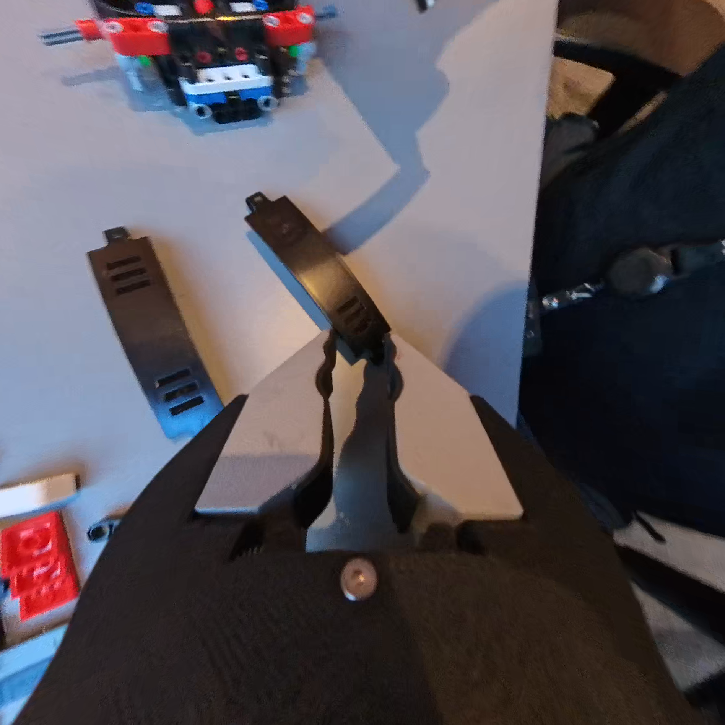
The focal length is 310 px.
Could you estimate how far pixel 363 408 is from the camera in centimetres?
15.4

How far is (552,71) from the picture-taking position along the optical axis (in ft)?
3.912

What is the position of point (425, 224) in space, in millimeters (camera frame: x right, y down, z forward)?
(36, -80, 178)

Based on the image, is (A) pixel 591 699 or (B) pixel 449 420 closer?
(A) pixel 591 699

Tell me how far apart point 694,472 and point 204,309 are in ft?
0.941

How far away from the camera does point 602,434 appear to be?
0.736 ft

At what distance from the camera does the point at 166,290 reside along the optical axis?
0.126 metres

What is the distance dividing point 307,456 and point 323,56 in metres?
0.223

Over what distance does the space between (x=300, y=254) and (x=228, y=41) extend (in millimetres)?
95

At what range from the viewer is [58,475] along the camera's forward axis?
114 mm

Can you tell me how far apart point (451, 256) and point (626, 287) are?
4.24 inches

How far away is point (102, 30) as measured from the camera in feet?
0.429

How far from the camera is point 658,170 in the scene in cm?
17.8

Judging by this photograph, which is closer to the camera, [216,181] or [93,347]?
[93,347]

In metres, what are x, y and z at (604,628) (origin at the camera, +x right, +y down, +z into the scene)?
(0.037, 0.041, 0.048)

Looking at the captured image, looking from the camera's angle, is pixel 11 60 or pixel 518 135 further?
pixel 518 135

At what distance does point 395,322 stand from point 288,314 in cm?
5.6

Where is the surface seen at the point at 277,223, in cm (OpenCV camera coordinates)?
(-3.8, -6.2, 13.7)

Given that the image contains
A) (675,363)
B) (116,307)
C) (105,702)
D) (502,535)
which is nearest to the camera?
(105,702)

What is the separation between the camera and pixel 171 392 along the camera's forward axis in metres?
0.122

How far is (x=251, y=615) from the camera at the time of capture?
4.6cm

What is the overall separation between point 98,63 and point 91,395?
15.7 centimetres

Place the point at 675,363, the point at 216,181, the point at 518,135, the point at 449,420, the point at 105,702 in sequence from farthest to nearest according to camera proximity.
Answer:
the point at 518,135 → the point at 675,363 → the point at 216,181 → the point at 449,420 → the point at 105,702
